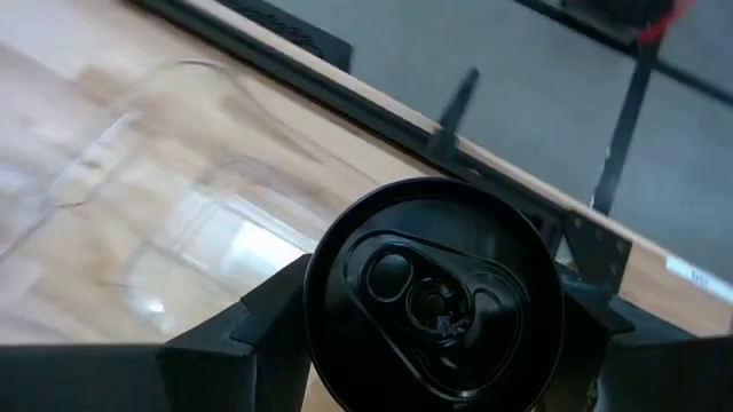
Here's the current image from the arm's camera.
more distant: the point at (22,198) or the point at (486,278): The point at (22,198)
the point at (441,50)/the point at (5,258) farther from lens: The point at (441,50)
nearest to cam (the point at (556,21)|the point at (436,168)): The point at (436,168)
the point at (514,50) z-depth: 1483 millimetres
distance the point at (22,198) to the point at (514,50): 1594 millimetres
